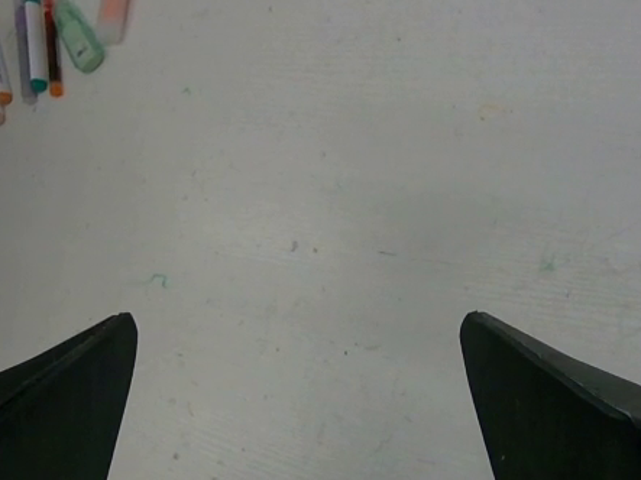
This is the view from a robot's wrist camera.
The distance between the camera and the spot at pixel (184, 28) comes out to 450 millimetres.
The distance between the camera and the spot at pixel (274, 357) comes out to 371 millimetres.
The distance between the camera and the spot at pixel (518, 232) comes out to 334 millimetres.
The distance between the camera and the spot at pixel (57, 29) comes out to 496 millimetres.
The distance between the camera and the spot at pixel (334, 110) comes out to 390 millimetres.
The distance between the camera and the spot at pixel (35, 38) comes out to 498 millimetres.
From where the picture was taken, the spot at pixel (420, 273) is about 349 millimetres away.
